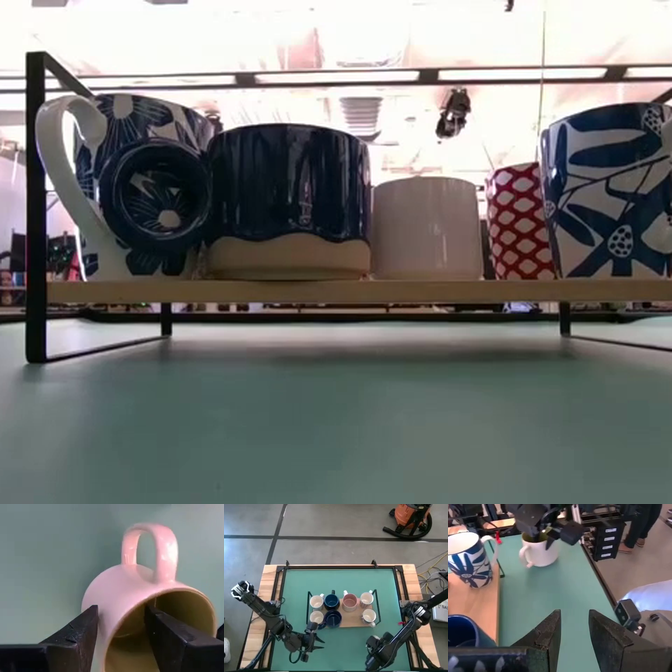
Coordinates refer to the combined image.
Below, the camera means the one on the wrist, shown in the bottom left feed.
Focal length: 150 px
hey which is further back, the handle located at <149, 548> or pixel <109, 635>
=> the handle located at <149, 548>
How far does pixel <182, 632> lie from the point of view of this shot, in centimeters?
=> about 6.8cm
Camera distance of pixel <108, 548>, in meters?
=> about 0.167m
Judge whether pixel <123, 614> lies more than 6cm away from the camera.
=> yes
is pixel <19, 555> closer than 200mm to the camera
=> yes
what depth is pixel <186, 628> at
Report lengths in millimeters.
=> about 72mm
